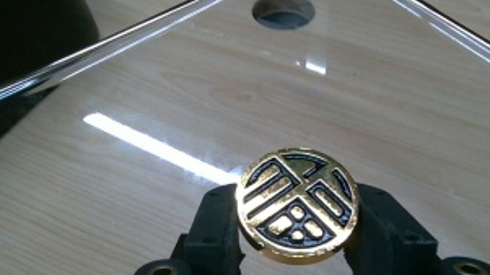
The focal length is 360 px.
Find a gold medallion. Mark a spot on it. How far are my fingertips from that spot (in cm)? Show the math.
Where the fingertips would meet: pixel (291, 206), depth ~ 11.2 cm
Gold medallion: pixel (295, 192), depth ~ 9.0 cm
Ahead = object depth - fingertip depth = 9.0 - 11.2 = -2.2 cm
Right of the fingertips ~ -0.1 cm
Down from the fingertips ~ -0.5 cm
Straight-line distance = sqrt(ahead**2 + right**2 + down**2) = sqrt((-2.2)**2 + (-0.1)**2 + (-0.5)**2) = 2.3 cm
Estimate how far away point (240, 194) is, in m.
0.091
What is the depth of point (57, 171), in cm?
20.4
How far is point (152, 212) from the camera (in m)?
0.190
